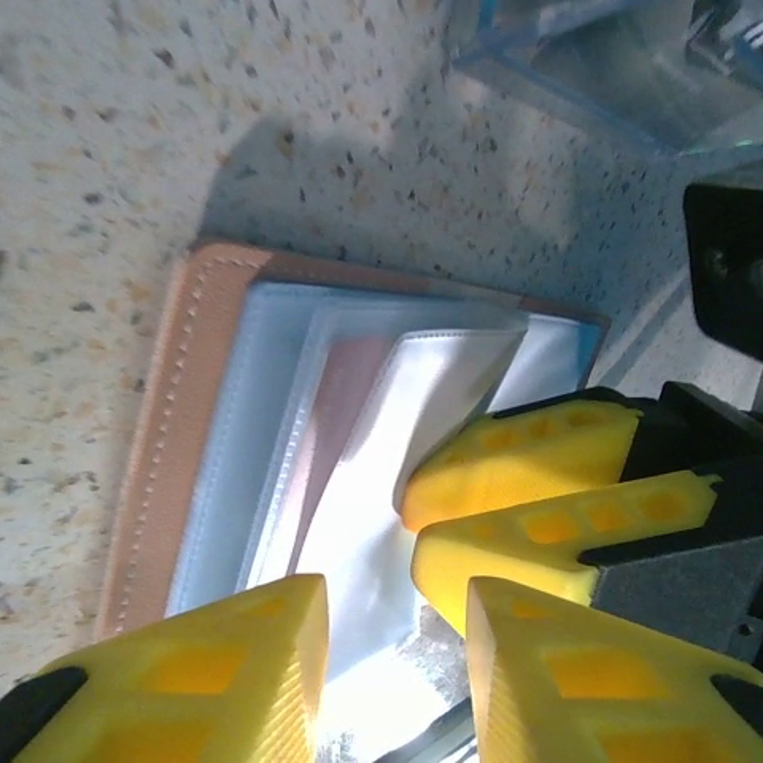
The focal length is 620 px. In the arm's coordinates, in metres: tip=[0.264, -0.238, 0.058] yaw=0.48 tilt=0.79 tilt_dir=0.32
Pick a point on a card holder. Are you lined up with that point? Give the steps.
Card holder: pixel (174, 461)
Going straight down, the gripper lands at: (245, 477)
Offset right in the image ~ -0.011 m
Offset up in the image ~ 0.008 m
Image right, in the arm's axes = (cos(yaw), sin(yaw)) = (cos(0.48), sin(0.48)) = (0.887, 0.462)
Image up, in the arm's axes = (-sin(yaw), cos(yaw)) = (-0.462, 0.887)
Move = offset right * image right + offset up * image up = -0.011 * (0.887, 0.462) + 0.008 * (-0.462, 0.887) = (-0.013, 0.002) m
New position = tip + move = (0.264, -0.238) + (-0.013, 0.002) = (0.251, -0.236) m
Distance to move = sqrt((-0.013)**2 + 0.002**2) = 0.013 m
Lined up (within 0.02 m)? 0.013 < 0.02, so yes
